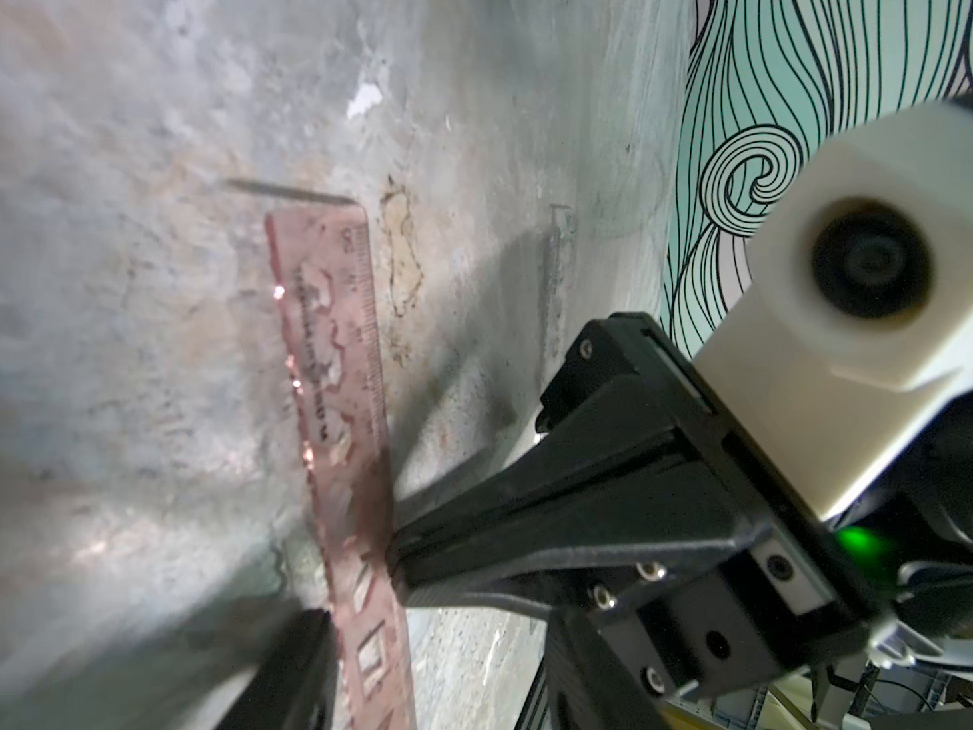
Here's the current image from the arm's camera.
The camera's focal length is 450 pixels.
Operator: how to center the jaws on the ruler at pixel (321, 261)? left or right, up or down, how much
Robot: 2.3 cm left; 6.7 cm up
Operator: how far in front of the tool tip is the ruler at pixel (321, 261), along the approach
Robot: 2.4 cm
